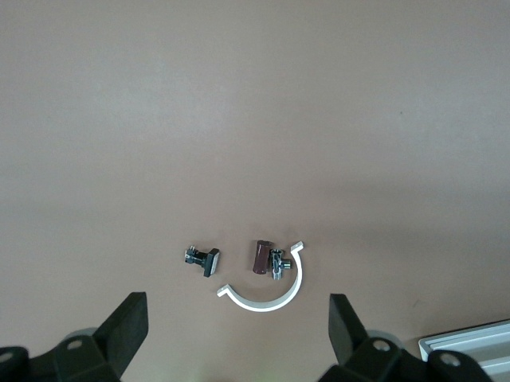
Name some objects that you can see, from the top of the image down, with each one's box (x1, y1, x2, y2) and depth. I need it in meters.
- brown cylinder: [253, 240, 273, 275]; 0.594 m
- white curved plastic part: [217, 242, 304, 312]; 0.625 m
- black metal connector: [270, 249, 292, 280]; 0.607 m

